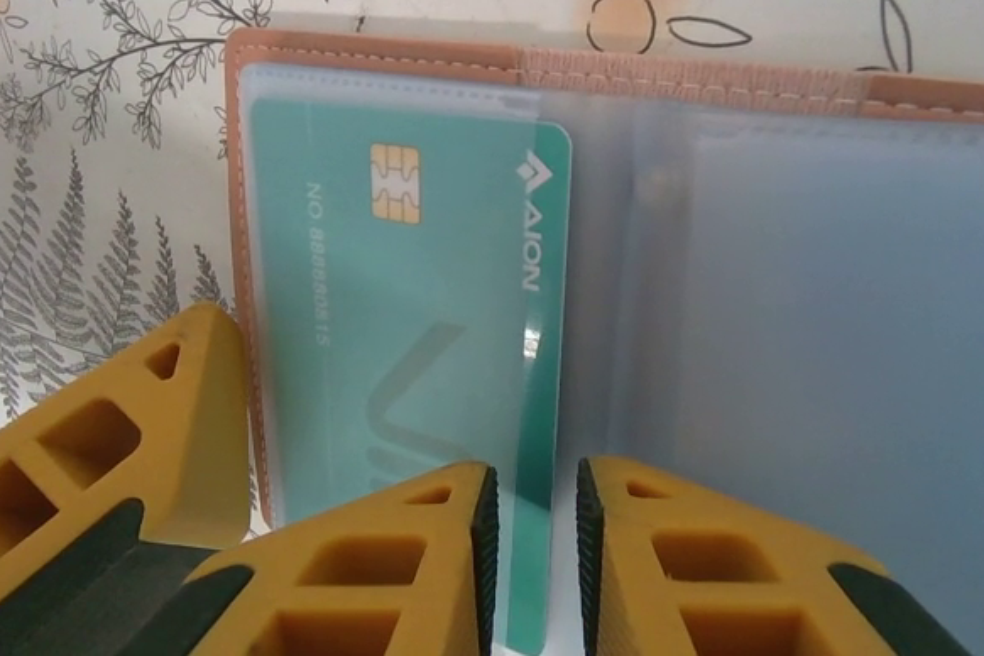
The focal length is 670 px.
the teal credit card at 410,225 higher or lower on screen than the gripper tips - Higher.
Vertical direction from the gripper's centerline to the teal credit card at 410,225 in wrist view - Up.
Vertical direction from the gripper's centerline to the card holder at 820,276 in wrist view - Up.
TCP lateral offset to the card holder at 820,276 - Right: 33 mm.
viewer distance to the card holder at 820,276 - 77 mm.
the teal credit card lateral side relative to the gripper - Left.
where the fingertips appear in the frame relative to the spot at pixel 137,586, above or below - Above.
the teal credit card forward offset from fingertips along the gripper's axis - 20 mm.
